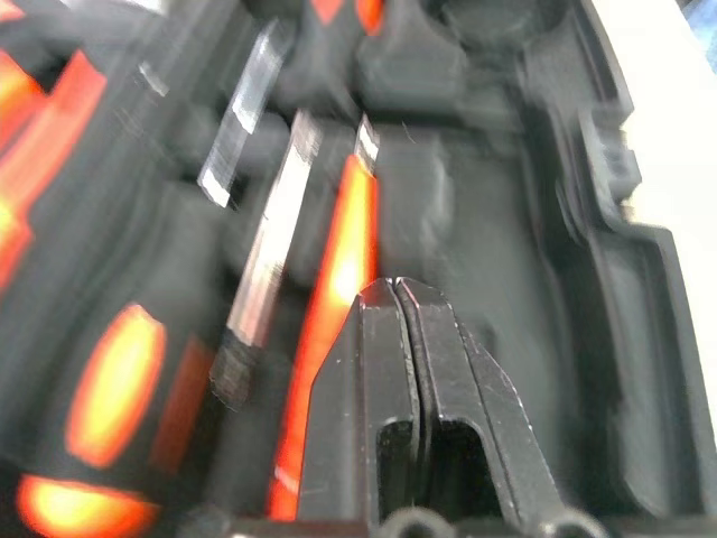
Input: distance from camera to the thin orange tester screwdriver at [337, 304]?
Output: About 9.6 cm from the camera.
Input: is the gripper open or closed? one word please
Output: closed
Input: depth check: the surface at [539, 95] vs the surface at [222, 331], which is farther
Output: The surface at [539, 95] is deeper.
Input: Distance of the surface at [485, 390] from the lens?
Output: Somewhere near 6.1 cm.
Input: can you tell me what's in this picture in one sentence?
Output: a dark gripper is over a molded tool case holding some orange and black hand tools, and the shot is a bit blurry.
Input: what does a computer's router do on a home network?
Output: passes data between devices and the internet
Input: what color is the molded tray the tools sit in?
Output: the tray is black.
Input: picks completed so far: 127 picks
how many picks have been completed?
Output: 127 picks
